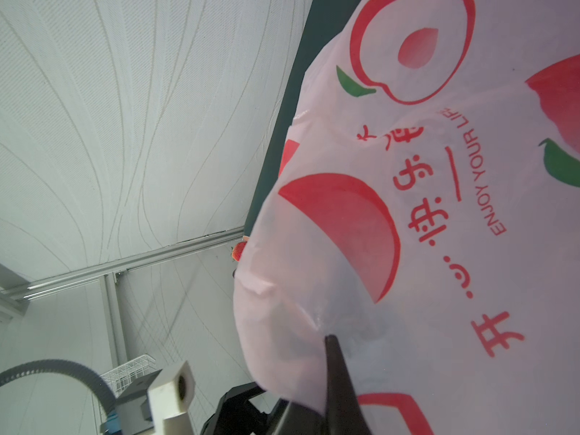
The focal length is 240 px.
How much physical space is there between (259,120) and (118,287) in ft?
2.031

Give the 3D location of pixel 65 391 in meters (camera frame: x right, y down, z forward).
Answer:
(-0.504, 0.370, 0.638)

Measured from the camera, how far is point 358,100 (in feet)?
0.463

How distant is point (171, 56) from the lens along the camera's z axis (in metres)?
0.383

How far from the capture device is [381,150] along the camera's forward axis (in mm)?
133

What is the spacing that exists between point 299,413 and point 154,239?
815mm

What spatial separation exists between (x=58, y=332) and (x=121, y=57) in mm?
661

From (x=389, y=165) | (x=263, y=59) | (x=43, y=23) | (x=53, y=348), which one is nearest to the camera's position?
(x=389, y=165)

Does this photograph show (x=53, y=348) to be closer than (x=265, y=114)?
No

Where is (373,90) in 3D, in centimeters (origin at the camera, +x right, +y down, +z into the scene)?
(5.1, -7.2, 14.1)

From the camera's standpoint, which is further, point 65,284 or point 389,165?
point 65,284

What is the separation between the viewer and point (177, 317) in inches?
30.80

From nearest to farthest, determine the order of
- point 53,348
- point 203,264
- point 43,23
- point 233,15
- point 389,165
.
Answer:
1. point 389,165
2. point 43,23
3. point 233,15
4. point 53,348
5. point 203,264

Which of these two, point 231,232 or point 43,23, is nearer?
point 43,23

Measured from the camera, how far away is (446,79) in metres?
0.136

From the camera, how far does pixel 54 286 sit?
721mm

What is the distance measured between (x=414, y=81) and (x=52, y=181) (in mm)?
598

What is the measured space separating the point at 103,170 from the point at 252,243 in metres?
0.522

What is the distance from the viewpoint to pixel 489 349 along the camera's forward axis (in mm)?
113

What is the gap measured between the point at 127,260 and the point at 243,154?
47.3cm

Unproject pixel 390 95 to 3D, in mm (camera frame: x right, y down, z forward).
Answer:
(62, -70, 140)

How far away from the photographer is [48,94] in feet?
1.214

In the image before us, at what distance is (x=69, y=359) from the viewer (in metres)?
0.667
